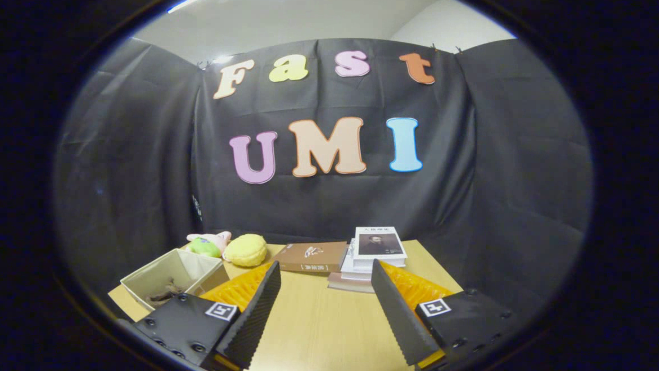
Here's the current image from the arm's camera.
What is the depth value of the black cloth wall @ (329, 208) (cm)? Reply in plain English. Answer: The scene depth at the black cloth wall @ (329, 208) is 95.2 cm.
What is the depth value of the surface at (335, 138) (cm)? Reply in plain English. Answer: The scene depth at the surface at (335, 138) is 90.2 cm.
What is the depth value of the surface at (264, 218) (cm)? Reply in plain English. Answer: The scene depth at the surface at (264, 218) is 100.5 cm.
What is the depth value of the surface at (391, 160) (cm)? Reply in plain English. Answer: The scene depth at the surface at (391, 160) is 87.9 cm.
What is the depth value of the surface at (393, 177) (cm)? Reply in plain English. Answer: The scene depth at the surface at (393, 177) is 88.7 cm.
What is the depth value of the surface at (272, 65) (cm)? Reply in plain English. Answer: The scene depth at the surface at (272, 65) is 88.3 cm.
